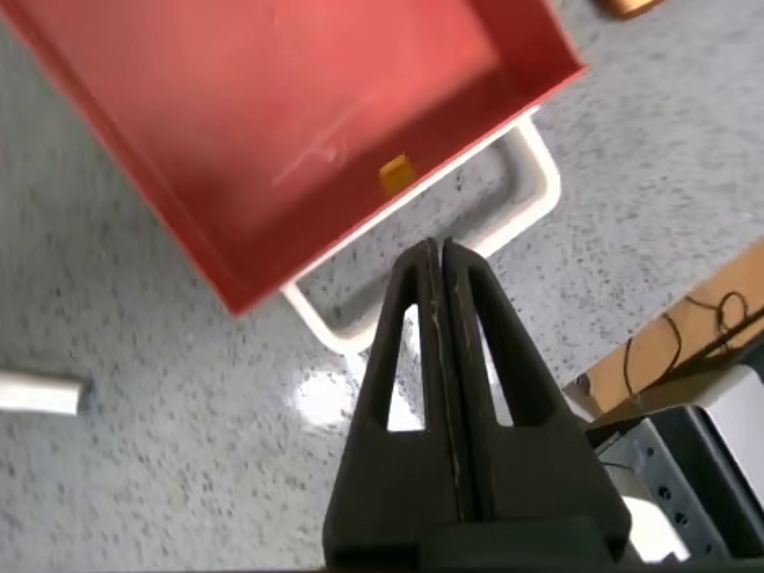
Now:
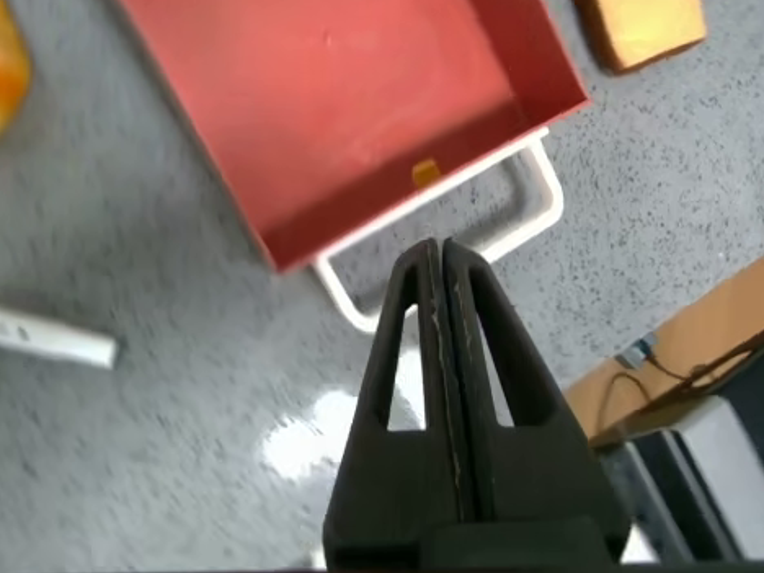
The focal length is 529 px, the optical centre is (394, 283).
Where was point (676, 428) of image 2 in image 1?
[698, 403]
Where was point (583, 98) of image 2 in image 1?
[577, 67]
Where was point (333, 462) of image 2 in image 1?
[328, 480]
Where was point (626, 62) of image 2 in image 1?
[631, 4]
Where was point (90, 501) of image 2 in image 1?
[80, 545]
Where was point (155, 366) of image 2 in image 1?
[127, 404]
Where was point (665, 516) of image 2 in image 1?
[688, 489]
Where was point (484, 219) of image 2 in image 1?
[472, 207]
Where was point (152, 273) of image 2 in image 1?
[110, 308]
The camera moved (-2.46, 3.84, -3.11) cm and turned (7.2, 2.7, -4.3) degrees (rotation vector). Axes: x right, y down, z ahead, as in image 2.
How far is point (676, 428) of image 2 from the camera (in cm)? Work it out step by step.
Same point in image 1: (698, 403)
Lens distortion: small
With the camera's turn undone = (698, 403) rotated by (-7.2, -2.7, 4.3) degrees = (665, 493)
Shift in y = 493 - 428 = 65 px
Pixels from centre = 493 - 283 = 210 px
Depth = (focal length * move down - pixels from centre * move ahead) / shift = (529 * 3.84 - 210 * (-3.11)) / 65 = (2031.36 - (-653.1)) / 65 = 2684.46 / 65 = 41.3 cm
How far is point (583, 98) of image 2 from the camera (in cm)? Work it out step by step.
Same point in image 1: (577, 67)
Lens distortion: small
With the camera's turn undone = (577, 67) rotated by (-7.2, -2.7, 4.3) degrees = (555, 156)
Shift in y = 156 - 98 = 58 px
Pixels from centre = 156 - 283 = -127 px
Depth = (focal length * move down - pixels from centre * move ahead) / shift = (529 * 3.84 - (-127) * (-3.11)) / 58 = (2031.36 - 394.97) / 58 = 1636.39 / 58 = 28.2 cm
